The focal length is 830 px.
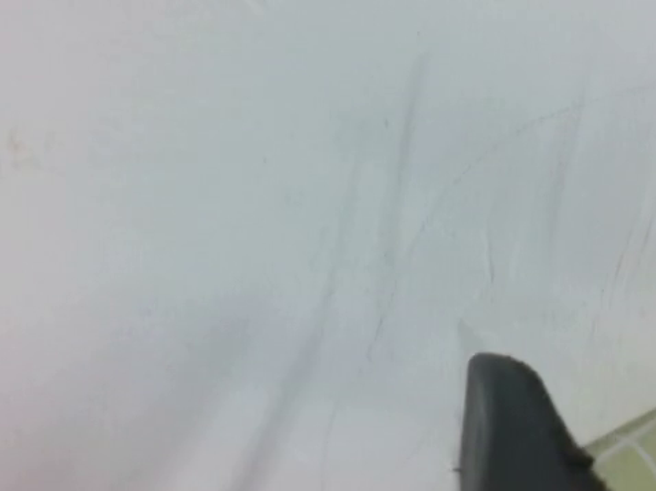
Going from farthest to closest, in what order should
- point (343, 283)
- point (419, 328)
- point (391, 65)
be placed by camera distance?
point (419, 328) → point (343, 283) → point (391, 65)

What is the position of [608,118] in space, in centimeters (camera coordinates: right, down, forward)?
(7.9, -3.6, 23.9)

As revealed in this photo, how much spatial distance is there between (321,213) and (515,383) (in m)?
0.105

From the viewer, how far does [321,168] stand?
0.192m

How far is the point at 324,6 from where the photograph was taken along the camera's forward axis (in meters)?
0.170

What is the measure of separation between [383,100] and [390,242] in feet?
0.142

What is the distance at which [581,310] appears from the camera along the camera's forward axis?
0.964 ft

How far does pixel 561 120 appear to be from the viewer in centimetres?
22.7

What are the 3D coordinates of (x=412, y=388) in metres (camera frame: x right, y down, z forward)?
(0.027, 0.045, 0.264)

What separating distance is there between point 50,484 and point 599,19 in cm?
17.8

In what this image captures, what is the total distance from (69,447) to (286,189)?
8.1 centimetres

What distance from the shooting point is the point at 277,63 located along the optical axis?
6.74 inches

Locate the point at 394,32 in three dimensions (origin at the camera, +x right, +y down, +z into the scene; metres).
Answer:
(0.014, -0.046, 0.182)

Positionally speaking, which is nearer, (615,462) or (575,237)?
(575,237)

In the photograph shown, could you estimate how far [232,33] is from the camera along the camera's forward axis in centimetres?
16.2

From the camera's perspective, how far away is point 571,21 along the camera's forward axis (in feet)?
0.683

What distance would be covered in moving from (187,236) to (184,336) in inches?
1.13

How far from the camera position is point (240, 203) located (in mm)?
185

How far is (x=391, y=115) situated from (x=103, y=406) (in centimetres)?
9.7

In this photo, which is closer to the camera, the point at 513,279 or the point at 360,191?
the point at 360,191

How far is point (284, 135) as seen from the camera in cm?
18.1

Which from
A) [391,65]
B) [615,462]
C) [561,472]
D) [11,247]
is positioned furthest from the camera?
[615,462]

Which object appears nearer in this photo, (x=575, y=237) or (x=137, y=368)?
(x=137, y=368)
